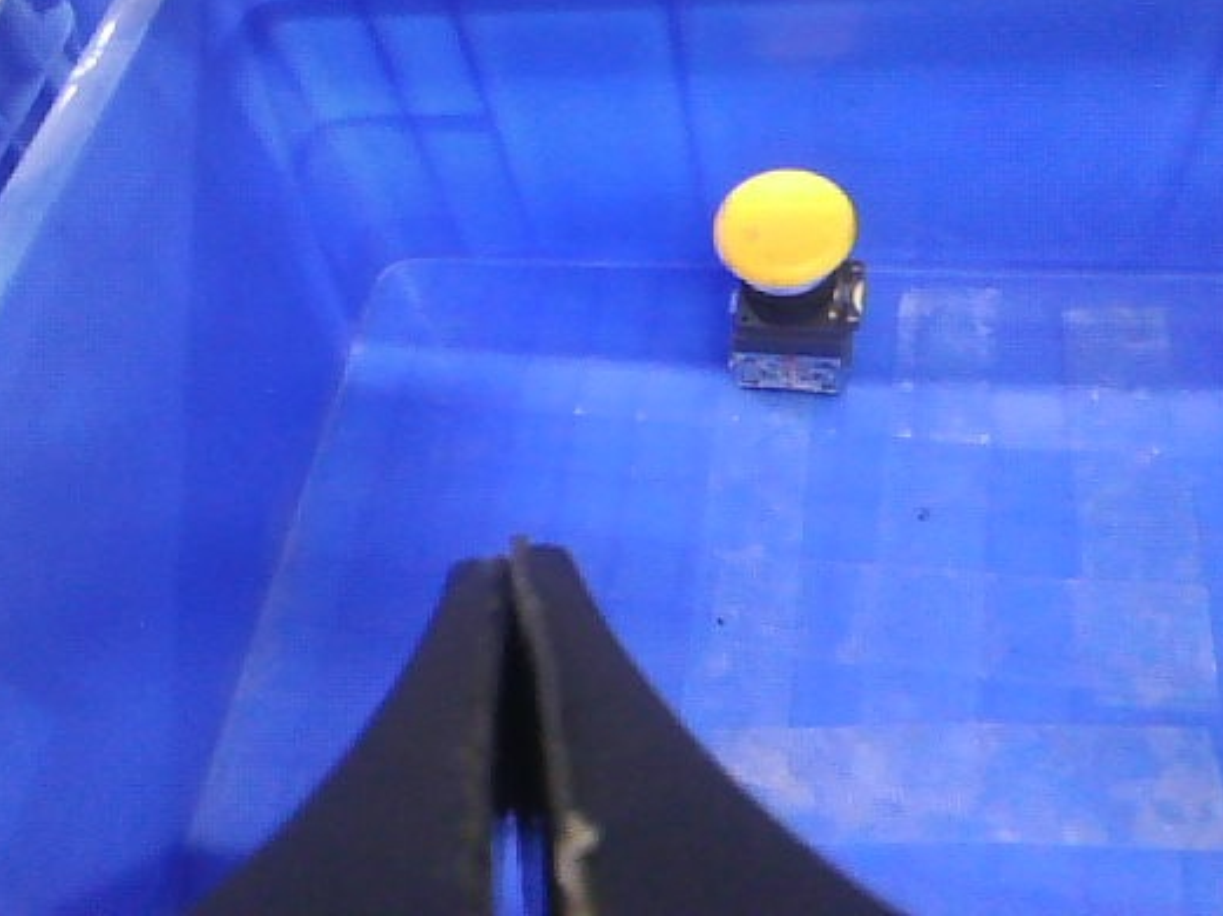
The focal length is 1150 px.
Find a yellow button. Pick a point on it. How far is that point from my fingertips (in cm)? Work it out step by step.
Where the fingertips would meet: pixel (513, 640), depth: about 11.7 cm
Yellow button: pixel (787, 224), depth: about 30.9 cm
Ahead = object depth - fingertip depth = 30.9 - 11.7 = 19.2 cm
Right of the fingertips: about 7.5 cm
Down from the fingertips: about -6.0 cm
Straight-line distance = sqrt(ahead^2 + right^2 + down^2) = sqrt(19.2^2 + 7.5^2 + (-6.0)^2) = 21.5 cm
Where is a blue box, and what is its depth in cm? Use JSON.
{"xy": [339, 299], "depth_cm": 40.5}
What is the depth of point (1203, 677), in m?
0.287
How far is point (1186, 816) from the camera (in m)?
0.267
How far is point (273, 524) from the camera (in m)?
0.366
